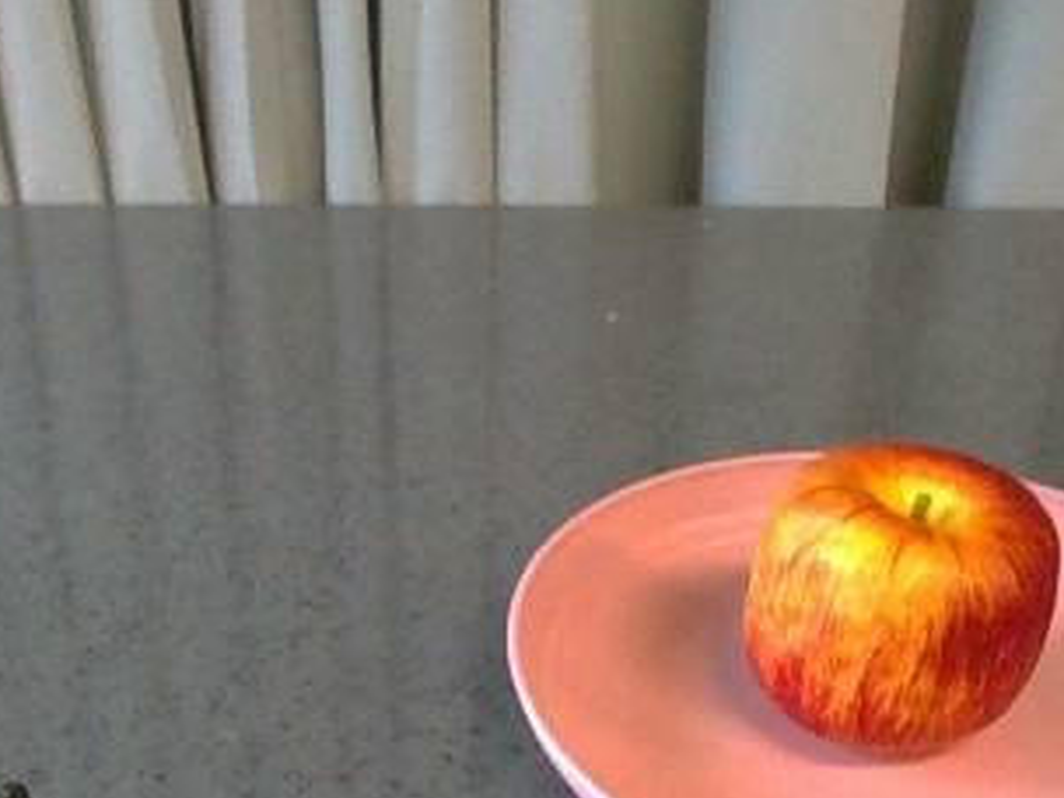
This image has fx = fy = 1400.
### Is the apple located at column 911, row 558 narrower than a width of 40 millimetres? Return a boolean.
false

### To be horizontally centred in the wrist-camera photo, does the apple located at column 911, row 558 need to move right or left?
left

